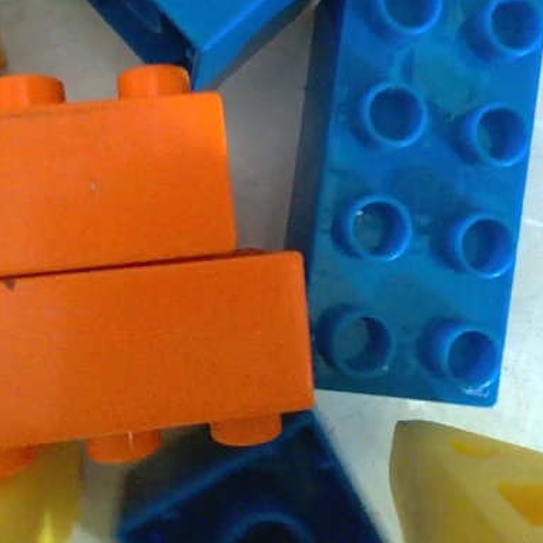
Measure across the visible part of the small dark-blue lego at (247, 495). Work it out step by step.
Physical span ≈ 3.5 cm
Opposite edges: (121, 495), (358, 495)
Span in pixels = 358 - 121 = 237 px
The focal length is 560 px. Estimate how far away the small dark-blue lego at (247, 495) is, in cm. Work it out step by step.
Depth = focal length × physical span / span in pixels = 560 × 3.5 / 237 = 8.3 cm
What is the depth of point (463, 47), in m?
0.082
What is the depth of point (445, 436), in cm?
8.1
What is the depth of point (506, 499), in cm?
6.7
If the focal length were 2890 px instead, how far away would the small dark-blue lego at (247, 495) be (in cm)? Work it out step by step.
Depth = focal length × physical span / span in pixels = 2890 × 3.5 / 237 = 42.7 cm
